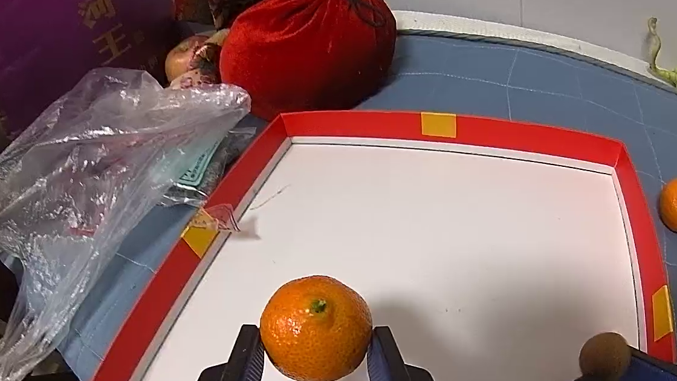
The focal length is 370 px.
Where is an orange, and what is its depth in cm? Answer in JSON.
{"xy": [314, 325], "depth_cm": 10.2}
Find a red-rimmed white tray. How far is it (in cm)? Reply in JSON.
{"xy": [499, 242], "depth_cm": 18.9}
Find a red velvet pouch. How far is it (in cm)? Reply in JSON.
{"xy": [314, 46], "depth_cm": 27.4}
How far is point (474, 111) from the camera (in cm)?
26.7
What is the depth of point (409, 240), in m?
0.207
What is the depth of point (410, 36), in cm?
35.9
